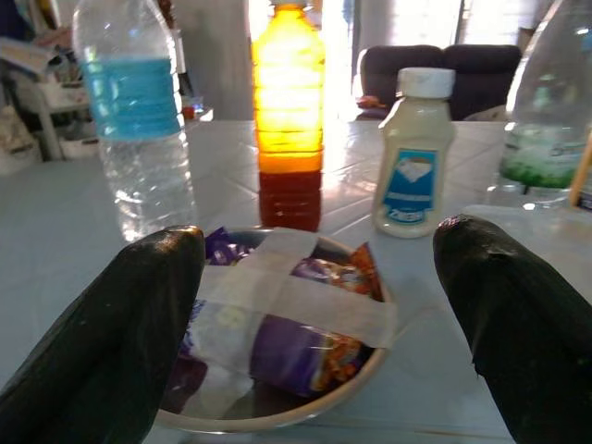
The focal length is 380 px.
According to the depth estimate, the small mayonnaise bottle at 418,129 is 30 centimetres from the camera.
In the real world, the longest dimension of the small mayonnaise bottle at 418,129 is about 14 centimetres.
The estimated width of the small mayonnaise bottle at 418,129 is 5 centimetres.
